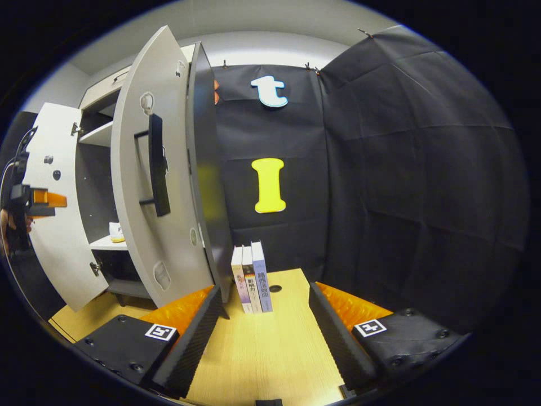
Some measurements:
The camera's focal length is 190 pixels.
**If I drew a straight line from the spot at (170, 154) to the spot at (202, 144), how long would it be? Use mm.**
I get 172 mm.

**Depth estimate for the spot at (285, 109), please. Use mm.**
Maybe 877 mm.

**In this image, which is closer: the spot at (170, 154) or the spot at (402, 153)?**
The spot at (170, 154) is closer to the camera.

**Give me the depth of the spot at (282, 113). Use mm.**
Depth: 875 mm.

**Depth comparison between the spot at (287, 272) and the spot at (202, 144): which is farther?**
The spot at (287, 272) is the more distant one.

